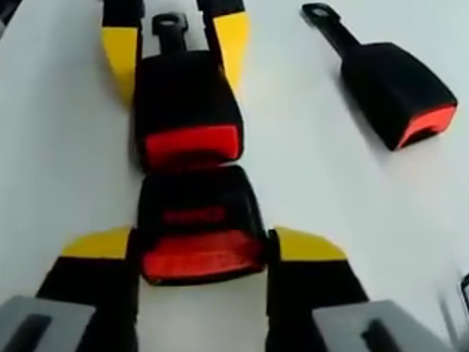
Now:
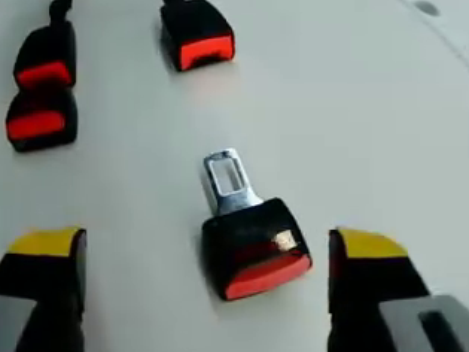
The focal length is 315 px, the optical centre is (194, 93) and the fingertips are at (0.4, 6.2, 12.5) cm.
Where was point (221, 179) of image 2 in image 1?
out of view
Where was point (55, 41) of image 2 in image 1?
[189, 76]
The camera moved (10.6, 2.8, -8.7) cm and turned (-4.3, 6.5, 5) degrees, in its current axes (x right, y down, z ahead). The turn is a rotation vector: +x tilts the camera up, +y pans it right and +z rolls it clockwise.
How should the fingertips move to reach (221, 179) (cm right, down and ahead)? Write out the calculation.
Match in image 1: out of view, so can't triangulate
Estimated depth ~ 18.3 cm
Right of the camera ~ 1.6 cm
Down from the camera ~ 5.2 cm
Offset = (right, down, depth) - fingertips = (1.6, 5.2, 18.3) - (0.4, 6.2, 12.5) = (1.2, -1.0, 5.8) cm
Between the fingers? no
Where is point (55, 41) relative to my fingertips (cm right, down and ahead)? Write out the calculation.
Match in image 1: (189, 76)
Lens distortion: too large to triangulate
Estimated depth ~ 24.7 cm
Right of the camera ~ -11.8 cm
Down from the camera ~ -4.4 cm
Offset = (right, down, depth) - fingertips = (-11.8, -4.4, 24.7) - (0.4, 6.2, 12.5) = (-12.2, -10.6, 12.2) cm
Between the fingers? no
